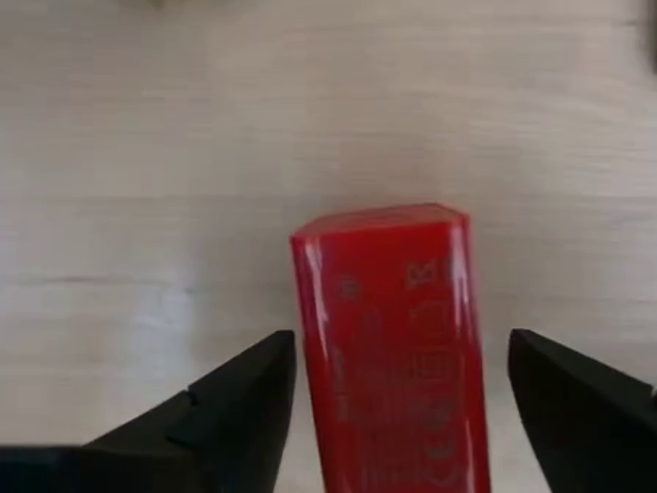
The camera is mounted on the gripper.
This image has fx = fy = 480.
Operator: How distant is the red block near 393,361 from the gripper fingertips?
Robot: 0.040m
